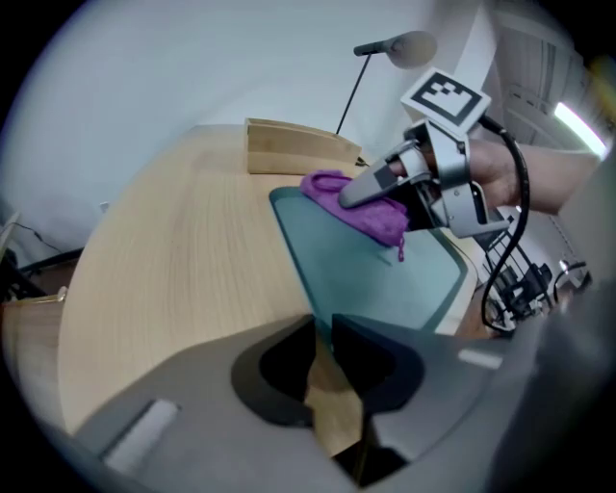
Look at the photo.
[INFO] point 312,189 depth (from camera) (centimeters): 19.2
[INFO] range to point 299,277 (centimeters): 12.9
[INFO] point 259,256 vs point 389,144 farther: point 389,144
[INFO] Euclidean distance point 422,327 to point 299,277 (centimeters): 15.4
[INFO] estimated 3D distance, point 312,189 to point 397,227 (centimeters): 12.0
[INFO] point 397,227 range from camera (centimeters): 14.9
